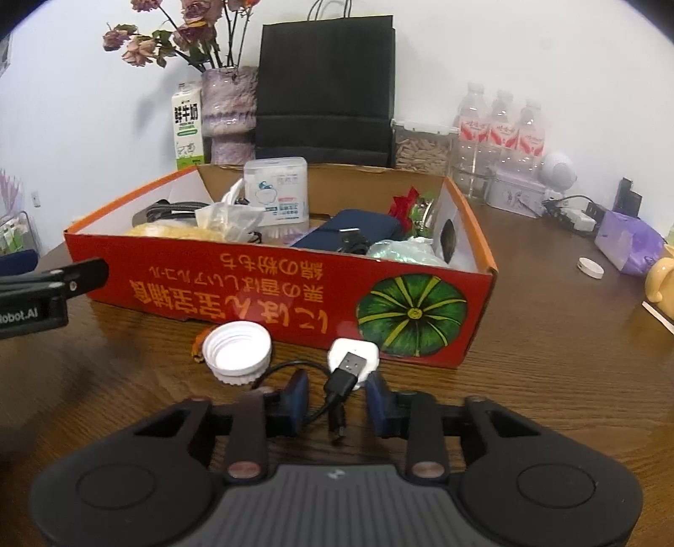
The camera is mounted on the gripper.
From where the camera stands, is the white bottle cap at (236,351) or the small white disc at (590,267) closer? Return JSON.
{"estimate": "white bottle cap"}
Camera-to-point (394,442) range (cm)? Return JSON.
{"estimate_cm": 14.8}
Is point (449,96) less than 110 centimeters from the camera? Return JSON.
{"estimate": true}
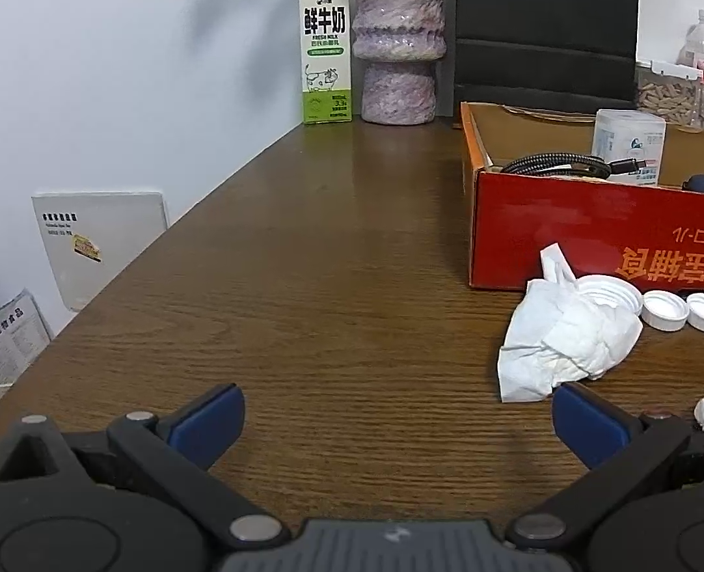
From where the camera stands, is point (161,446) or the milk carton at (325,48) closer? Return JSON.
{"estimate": "point (161,446)"}
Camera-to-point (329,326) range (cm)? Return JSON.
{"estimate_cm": 26.2}
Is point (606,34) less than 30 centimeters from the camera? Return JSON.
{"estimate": false}
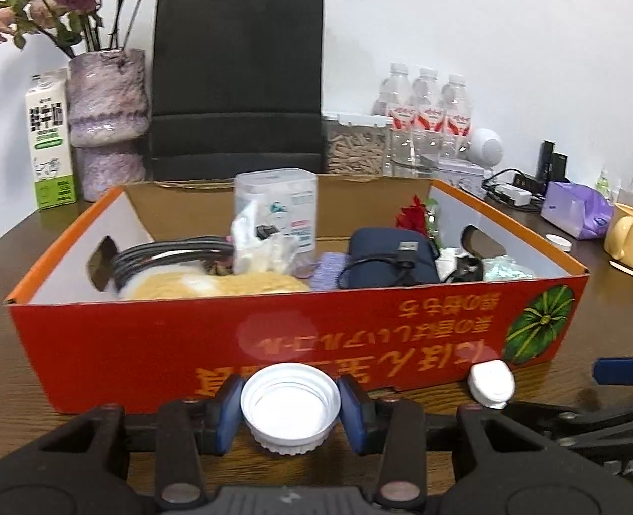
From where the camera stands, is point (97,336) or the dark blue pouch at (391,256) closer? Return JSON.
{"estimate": "point (97,336)"}
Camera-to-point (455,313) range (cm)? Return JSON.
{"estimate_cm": 17.9}
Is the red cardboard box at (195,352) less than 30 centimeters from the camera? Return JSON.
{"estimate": true}
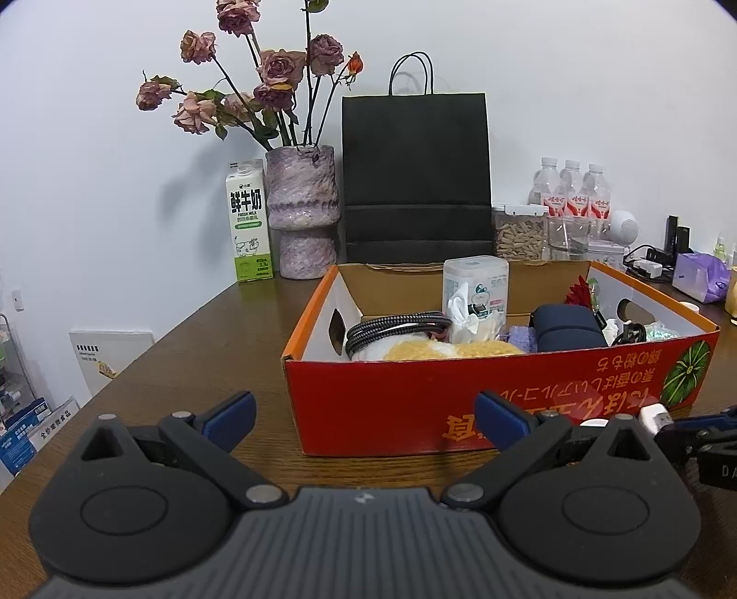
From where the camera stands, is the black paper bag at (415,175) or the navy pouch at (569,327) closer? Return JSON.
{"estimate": "navy pouch"}
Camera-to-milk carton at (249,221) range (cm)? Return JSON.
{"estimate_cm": 61.5}
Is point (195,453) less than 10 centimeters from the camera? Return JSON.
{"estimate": true}
